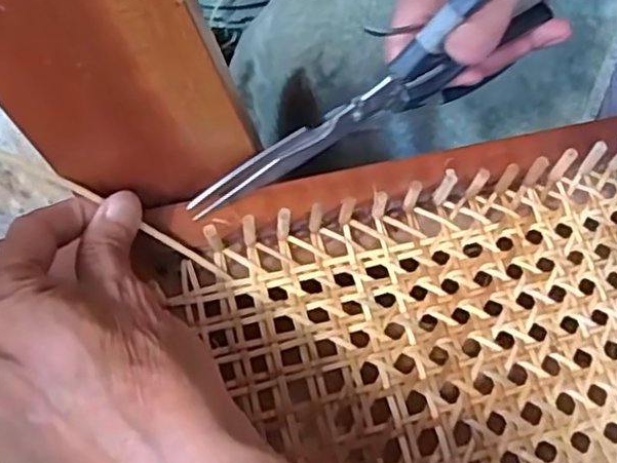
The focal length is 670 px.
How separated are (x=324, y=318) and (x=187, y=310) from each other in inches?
2.33

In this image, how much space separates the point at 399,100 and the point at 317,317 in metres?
0.113

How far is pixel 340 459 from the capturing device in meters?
0.266

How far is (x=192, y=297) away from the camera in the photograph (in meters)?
0.292

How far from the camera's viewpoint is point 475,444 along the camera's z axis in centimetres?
26.9

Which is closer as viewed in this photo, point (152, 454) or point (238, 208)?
point (152, 454)

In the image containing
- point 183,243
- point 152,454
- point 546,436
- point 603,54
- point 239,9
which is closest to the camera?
point 152,454

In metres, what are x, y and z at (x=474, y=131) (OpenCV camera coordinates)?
(0.124, -0.074, 0.485)

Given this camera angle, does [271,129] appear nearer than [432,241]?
No

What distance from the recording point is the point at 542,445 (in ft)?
0.886

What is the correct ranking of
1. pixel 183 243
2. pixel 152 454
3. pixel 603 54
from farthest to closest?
pixel 603 54 > pixel 183 243 > pixel 152 454

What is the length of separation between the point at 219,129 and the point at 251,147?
1.8cm

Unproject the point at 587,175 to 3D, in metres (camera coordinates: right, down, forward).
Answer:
(0.137, -0.028, 0.319)

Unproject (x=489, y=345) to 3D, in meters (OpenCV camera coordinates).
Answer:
(0.078, 0.049, 0.284)

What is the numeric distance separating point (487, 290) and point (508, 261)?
0.018m

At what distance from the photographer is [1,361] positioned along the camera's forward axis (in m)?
0.217

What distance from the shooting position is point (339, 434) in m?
0.270

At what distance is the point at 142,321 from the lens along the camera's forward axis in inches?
9.03

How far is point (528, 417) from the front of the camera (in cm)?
27.4

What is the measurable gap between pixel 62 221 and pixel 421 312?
153 mm

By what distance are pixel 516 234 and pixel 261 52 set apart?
26.0cm

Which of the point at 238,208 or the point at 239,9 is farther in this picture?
the point at 239,9

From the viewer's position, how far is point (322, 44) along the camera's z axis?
1.483ft
